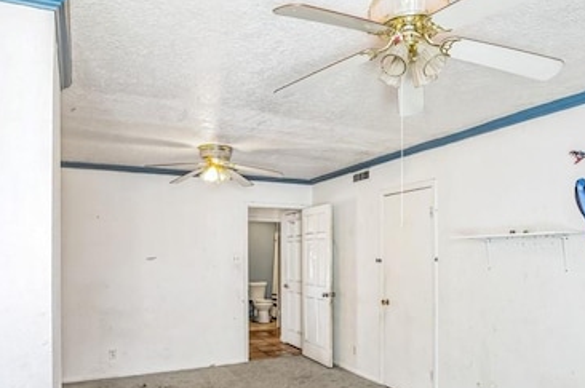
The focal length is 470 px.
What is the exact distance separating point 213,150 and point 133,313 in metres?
2.24

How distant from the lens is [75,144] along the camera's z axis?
14.6 feet

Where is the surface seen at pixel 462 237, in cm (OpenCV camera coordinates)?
(135, 34, 364)

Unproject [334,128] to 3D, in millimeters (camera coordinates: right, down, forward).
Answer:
(345, -504, 3819)

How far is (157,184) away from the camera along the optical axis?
5.62 meters

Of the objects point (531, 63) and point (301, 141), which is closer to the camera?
point (531, 63)

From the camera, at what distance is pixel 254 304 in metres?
9.05

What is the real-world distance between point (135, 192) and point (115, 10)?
3666 mm

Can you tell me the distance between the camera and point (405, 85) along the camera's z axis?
2138 millimetres

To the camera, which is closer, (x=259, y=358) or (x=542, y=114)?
(x=542, y=114)

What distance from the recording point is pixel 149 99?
126 inches

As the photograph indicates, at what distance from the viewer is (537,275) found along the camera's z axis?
10.2 ft

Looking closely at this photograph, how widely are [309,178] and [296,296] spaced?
1.72m

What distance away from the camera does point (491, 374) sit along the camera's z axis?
3.38 meters

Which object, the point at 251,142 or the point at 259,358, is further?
the point at 259,358

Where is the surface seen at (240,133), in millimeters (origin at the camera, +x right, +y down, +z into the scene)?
(-415, -482, 4017)

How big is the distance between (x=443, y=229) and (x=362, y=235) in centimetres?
134

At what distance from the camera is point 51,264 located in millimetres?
1783

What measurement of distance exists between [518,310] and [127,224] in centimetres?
413

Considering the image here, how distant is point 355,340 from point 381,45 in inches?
148

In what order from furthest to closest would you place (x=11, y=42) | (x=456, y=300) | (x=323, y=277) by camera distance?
(x=323, y=277) → (x=456, y=300) → (x=11, y=42)

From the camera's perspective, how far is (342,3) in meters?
1.95

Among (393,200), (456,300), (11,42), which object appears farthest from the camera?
(393,200)
